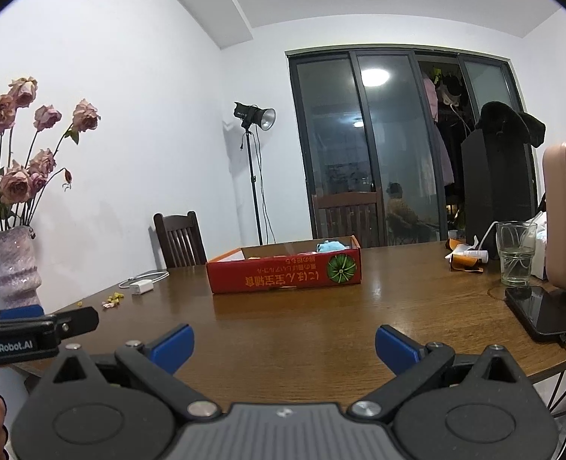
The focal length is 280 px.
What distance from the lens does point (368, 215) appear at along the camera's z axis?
5.099 feet

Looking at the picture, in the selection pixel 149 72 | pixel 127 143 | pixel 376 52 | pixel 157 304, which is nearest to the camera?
pixel 157 304

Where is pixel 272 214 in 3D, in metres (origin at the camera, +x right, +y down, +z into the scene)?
(-0.086, -0.123, 2.255)

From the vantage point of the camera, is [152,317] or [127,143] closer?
[152,317]

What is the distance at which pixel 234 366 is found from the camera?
10.94 inches

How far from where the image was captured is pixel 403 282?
492 millimetres

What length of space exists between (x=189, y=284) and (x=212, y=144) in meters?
1.46

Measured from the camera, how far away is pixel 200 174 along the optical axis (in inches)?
67.35

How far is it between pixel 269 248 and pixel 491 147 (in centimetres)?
64.8

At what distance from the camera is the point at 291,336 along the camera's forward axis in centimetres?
33.8

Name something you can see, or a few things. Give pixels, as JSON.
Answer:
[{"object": "glass", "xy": [516, 253]}, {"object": "phone", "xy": [539, 313]}]

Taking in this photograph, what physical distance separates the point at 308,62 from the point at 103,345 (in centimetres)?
259.6

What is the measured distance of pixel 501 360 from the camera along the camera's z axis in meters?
0.06

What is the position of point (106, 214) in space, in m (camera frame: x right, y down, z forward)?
(-0.633, -0.071, 0.861)

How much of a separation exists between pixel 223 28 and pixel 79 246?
2.15 meters

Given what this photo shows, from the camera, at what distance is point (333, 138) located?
7.466 feet

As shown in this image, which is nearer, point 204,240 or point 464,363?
point 464,363

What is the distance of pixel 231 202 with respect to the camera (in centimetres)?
220.7
